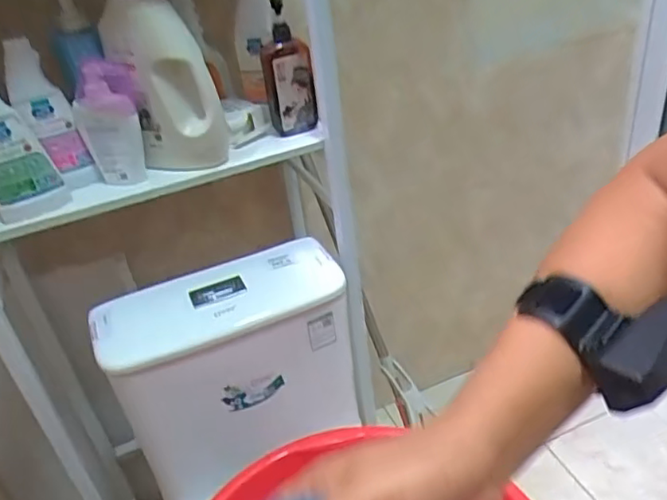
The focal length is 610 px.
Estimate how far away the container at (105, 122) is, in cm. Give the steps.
Edges: (100, 59), (117, 185)
True span: about 17.1 cm
Span in the image = sqrt((117 - 100)^2 + (185 - 59)^2) = 127 px
Distance = focal length * true span / span in the image = 610 * 17.1 / 127 = 82.1 cm
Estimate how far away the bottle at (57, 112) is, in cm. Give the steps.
Edges: (3, 40), (94, 183)
True span: about 22.5 cm
Span in the image = sqrt((94 - 3)^2 + (183 - 40)^2) = 169 px
Distance = focal length * true span / span in the image = 610 * 22.5 / 169 = 81.2 cm
